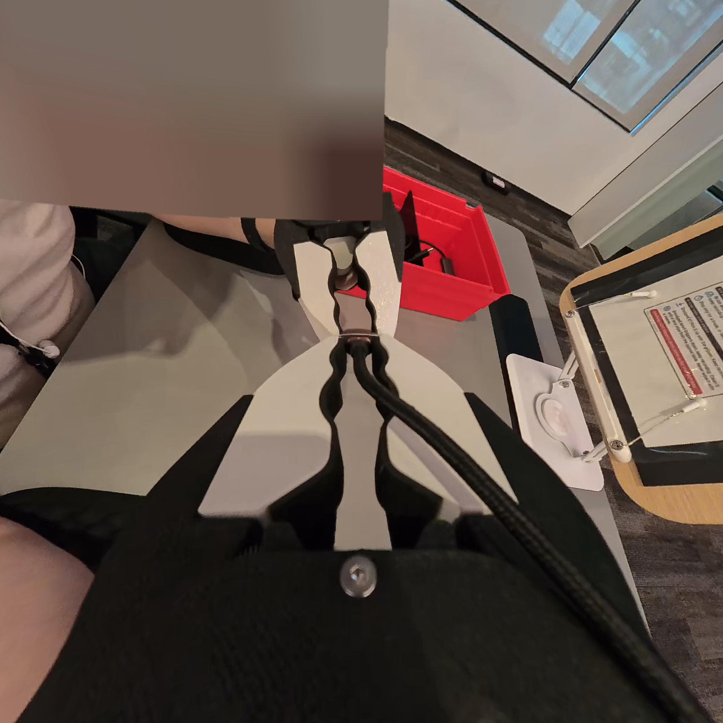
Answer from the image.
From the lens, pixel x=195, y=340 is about 0.4 m away.
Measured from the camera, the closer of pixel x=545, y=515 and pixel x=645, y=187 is pixel x=545, y=515.
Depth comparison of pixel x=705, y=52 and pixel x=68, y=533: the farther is pixel x=705, y=52.
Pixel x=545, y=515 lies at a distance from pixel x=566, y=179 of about 3.8 m.
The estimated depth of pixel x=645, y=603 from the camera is 1.3 m.
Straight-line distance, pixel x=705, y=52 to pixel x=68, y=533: 4.0 m.
